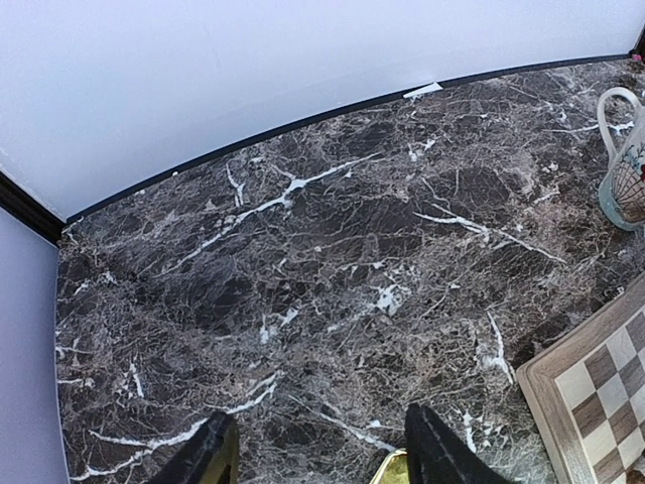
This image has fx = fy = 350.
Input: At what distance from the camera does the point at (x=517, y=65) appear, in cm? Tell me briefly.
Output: The estimated depth of the point at (x=517, y=65) from the camera is 45 cm.
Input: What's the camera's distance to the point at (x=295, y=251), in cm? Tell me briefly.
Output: Measured from the camera, the point at (x=295, y=251) is 35 cm away.
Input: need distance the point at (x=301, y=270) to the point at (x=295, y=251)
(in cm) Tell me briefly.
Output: The straight-line distance between the point at (x=301, y=270) and the point at (x=295, y=251) is 2 cm.
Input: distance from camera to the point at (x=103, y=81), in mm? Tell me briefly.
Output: Seen from the camera, the point at (x=103, y=81) lies at a depth of 310 mm.
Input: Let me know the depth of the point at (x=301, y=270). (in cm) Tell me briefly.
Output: Relative to the camera, the point at (x=301, y=270) sits at a depth of 33 cm.
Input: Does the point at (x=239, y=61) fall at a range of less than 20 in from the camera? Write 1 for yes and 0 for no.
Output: 1
